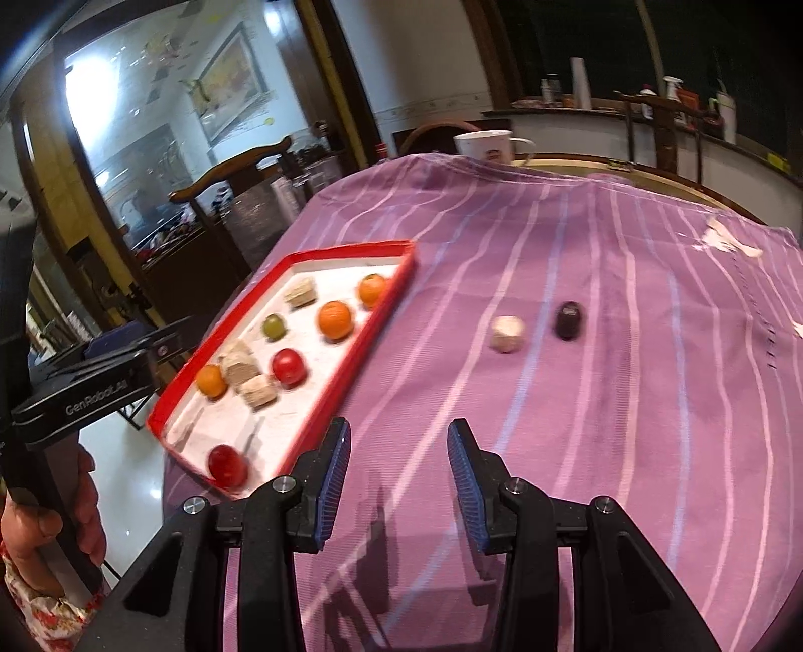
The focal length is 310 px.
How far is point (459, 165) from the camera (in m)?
0.466
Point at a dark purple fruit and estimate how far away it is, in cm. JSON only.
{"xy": [570, 320], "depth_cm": 20.2}
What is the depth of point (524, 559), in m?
0.050
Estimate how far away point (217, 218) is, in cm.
68.8
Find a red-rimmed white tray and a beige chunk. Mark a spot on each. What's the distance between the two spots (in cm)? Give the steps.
Red-rimmed white tray: pixel (352, 351), depth ≈ 22.6 cm
Beige chunk: pixel (508, 335), depth ≈ 21.1 cm
Offset across the image ≈ 11.4 cm
Depth offset = 22.6 - 21.1 = 1.5 cm
Straight-line distance = √(offset across the image² + depth offset²) = √(11.4² + 1.5²) = 11.5 cm
